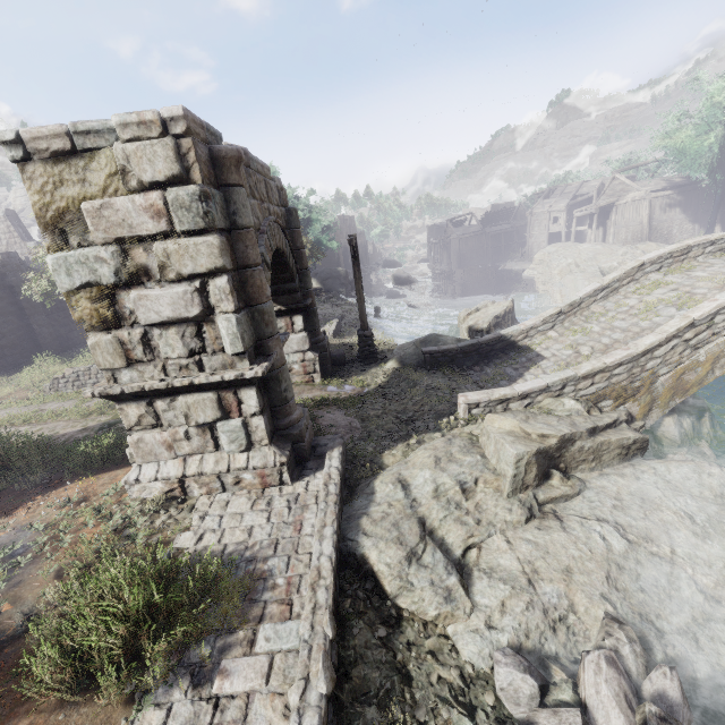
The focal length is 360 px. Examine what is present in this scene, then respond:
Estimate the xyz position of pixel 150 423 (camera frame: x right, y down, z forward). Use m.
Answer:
(-3.79, 1.08, 6.47)

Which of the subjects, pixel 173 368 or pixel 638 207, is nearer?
pixel 173 368

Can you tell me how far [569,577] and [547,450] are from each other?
233 centimetres

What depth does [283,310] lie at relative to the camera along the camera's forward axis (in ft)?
37.3

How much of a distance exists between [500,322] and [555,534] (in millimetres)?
15061

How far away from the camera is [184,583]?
4.79 m

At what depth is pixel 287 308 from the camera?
36.9ft

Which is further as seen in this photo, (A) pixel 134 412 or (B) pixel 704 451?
(B) pixel 704 451

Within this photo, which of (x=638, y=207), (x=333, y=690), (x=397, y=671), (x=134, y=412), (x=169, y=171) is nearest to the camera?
(x=333, y=690)

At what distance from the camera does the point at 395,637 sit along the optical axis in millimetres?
4523

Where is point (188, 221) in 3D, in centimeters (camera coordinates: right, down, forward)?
(-251, -204, 524)

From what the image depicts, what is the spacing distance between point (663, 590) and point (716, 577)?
3.13ft

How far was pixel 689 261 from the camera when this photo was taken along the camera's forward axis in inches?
463

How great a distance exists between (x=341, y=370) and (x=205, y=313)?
7821 mm

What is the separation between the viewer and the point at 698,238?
11625mm

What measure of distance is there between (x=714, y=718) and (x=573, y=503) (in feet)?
9.98

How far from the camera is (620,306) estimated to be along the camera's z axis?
1117cm

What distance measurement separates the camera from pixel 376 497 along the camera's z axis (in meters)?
6.64

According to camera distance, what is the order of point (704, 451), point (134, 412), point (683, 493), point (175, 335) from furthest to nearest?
1. point (704, 451)
2. point (683, 493)
3. point (134, 412)
4. point (175, 335)

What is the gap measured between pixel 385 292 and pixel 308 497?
49820 mm

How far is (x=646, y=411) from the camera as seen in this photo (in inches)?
357

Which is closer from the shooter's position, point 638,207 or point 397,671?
point 397,671

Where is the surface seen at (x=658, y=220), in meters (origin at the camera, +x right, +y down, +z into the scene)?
(29.57, -14.19, 36.19)
